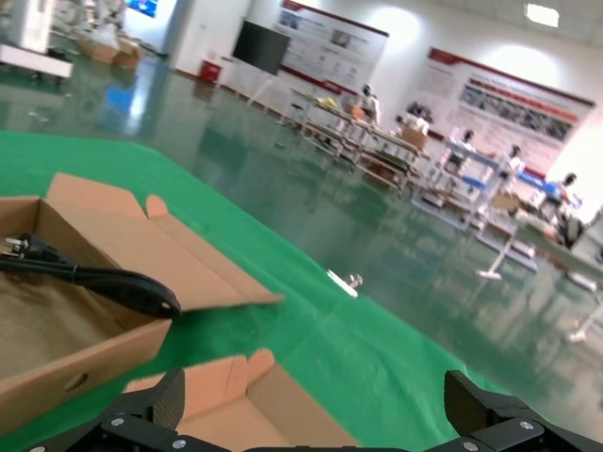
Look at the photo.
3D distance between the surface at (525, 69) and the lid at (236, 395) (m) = 5.65
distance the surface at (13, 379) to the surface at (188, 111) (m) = 5.13
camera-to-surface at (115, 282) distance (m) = 0.33
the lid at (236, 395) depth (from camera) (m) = 0.36
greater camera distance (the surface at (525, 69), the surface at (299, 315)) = surface at (525, 69)
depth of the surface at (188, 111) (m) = 4.91
